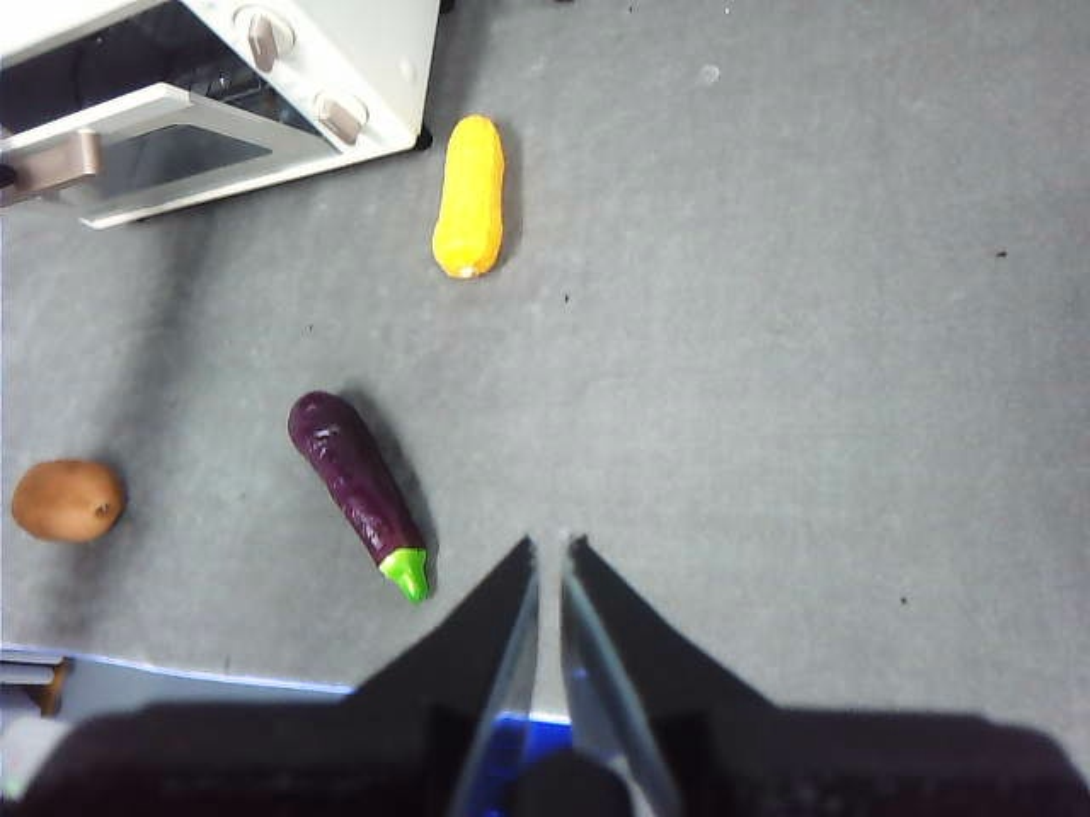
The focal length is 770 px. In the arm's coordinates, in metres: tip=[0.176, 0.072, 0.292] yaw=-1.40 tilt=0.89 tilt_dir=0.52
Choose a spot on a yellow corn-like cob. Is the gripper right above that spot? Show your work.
Yellow corn-like cob: at (470, 196)
Going straight down, the gripper lands at: (784, 699)
Error right in the image ~ -0.164 m
Error up in the image ~ 0.320 m
Image right, in the arm's axes = (cos(yaw), sin(yaw)) = (cos(-1.40), sin(-1.40)) = (0.170, -0.985)
Image up, in the arm's axes = (-sin(yaw), cos(yaw)) = (0.985, 0.170)
Move = error right * image right + error up * image up = -0.164 * (0.170, -0.985) + 0.320 * (0.985, 0.170) = (0.287, 0.216) m
Target = tip + move = (0.176, 0.072) + (0.287, 0.216) = (0.463, 0.288) m
Length of the move = sqrt(0.287**2 + 0.216**2) = 0.359 m
Lined up (within 0.02 m)? 0.359 >= 0.02, so no
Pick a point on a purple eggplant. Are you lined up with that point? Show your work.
Purple eggplant: at (353, 492)
Going straight down, the gripper lands at: (784, 699)
Error right in the image ~ -0.245 m
Error up in the image ~ 0.123 m
Image right, in the arm's axes = (cos(yaw), sin(yaw)) = (cos(-1.40), sin(-1.40)) = (0.170, -0.985)
Image up, in the arm's axes = (-sin(yaw), cos(yaw)) = (0.985, 0.170)
Move = error right * image right + error up * image up = -0.245 * (0.170, -0.985) + 0.123 * (0.985, 0.170) = (0.080, 0.262) m
Target = tip + move = (0.176, 0.072) + (0.080, 0.262) = (0.256, 0.334) m
Length of the move = sqrt(0.080**2 + 0.262**2) = 0.274 m
Lined up (within 0.02 m)? 0.274 >= 0.02, so no
